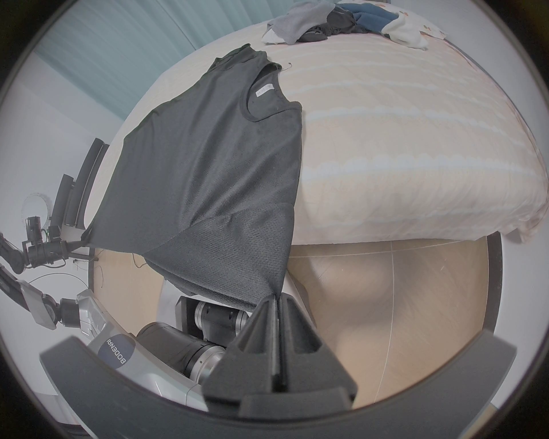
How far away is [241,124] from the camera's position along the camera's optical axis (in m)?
0.177

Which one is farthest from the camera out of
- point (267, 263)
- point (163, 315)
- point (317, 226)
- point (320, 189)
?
point (163, 315)

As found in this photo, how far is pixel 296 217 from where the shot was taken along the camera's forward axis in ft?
0.553

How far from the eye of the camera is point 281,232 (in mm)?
125

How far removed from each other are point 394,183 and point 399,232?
0.107m

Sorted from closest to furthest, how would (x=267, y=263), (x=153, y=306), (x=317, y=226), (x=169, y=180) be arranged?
(x=267, y=263), (x=317, y=226), (x=169, y=180), (x=153, y=306)

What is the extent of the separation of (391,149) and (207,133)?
0.237 m

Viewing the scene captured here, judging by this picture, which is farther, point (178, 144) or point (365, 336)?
point (365, 336)

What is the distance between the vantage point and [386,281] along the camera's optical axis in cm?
41.7

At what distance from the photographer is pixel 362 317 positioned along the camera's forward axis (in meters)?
0.409

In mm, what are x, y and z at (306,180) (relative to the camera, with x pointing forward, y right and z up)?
(145, 33, 39)

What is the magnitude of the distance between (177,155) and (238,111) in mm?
122

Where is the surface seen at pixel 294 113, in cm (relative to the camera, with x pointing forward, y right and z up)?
(15.4, 2.4, 12.7)

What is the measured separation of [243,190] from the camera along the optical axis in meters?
0.153

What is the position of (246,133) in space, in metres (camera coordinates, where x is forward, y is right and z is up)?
(0.170, -0.035, 0.109)

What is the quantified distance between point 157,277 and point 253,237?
97.1 cm

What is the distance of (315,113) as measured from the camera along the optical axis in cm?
15.7

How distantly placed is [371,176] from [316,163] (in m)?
0.057

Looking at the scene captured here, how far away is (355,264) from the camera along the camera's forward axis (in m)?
0.472

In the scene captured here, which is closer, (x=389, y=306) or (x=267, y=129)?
(x=267, y=129)

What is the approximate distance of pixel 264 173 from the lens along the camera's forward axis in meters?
0.151

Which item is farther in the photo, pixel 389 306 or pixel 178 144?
pixel 389 306

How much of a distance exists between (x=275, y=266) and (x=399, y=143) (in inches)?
7.01
